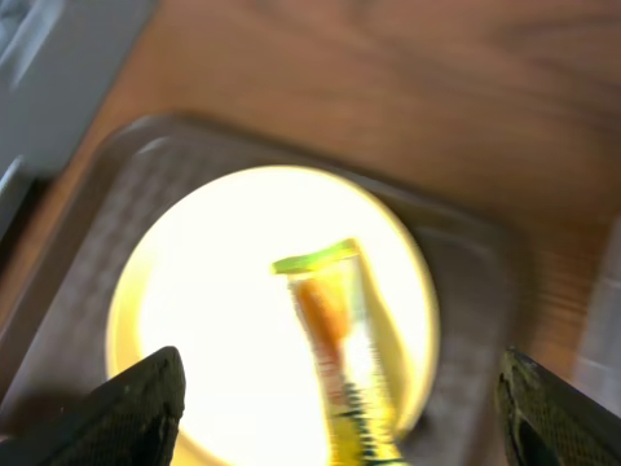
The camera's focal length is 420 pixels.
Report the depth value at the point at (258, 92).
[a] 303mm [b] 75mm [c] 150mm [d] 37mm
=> [a]
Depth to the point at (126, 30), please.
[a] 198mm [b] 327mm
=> [b]
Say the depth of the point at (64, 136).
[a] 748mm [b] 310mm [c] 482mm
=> [b]
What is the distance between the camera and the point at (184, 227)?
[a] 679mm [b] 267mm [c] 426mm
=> [b]
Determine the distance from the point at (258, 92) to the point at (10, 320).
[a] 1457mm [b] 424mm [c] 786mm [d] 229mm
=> [d]
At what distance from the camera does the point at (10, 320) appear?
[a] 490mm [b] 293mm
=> [b]
